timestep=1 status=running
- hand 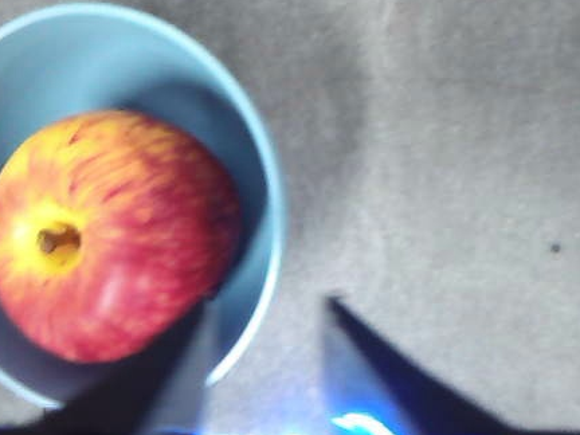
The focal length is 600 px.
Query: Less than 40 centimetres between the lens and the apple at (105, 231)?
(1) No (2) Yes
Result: (2) Yes
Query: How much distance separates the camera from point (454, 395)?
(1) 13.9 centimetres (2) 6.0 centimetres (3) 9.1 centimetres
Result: (3) 9.1 centimetres
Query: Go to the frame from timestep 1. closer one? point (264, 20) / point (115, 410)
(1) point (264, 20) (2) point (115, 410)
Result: (2) point (115, 410)
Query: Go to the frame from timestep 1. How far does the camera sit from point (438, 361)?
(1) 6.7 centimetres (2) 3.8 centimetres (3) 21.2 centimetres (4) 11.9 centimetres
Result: (3) 21.2 centimetres
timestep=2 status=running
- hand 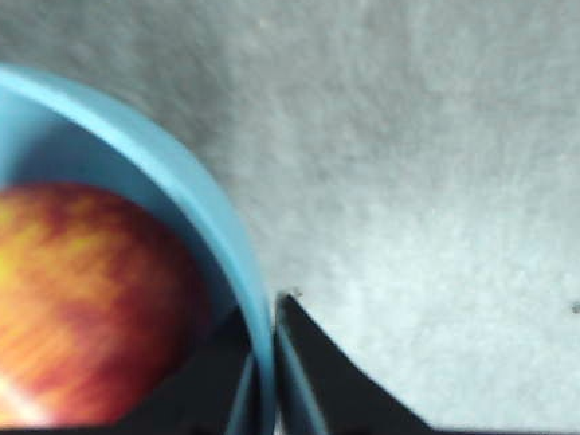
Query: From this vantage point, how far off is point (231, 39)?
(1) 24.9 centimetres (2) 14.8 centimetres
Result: (2) 14.8 centimetres
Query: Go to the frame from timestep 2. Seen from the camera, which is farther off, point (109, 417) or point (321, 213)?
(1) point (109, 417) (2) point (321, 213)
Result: (2) point (321, 213)
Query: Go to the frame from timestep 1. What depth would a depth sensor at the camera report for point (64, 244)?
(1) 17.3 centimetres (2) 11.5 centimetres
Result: (1) 17.3 centimetres
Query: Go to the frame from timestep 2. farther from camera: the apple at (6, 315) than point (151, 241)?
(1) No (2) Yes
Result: (1) No
